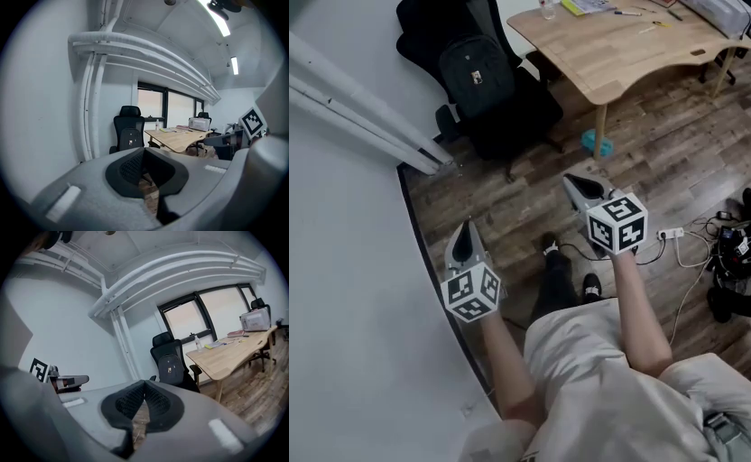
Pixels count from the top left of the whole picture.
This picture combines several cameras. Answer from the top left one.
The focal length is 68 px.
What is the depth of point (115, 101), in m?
1.105
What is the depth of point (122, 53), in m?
0.809
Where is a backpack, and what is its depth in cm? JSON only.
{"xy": [129, 137], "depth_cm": 97.9}
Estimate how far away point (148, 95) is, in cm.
169.5
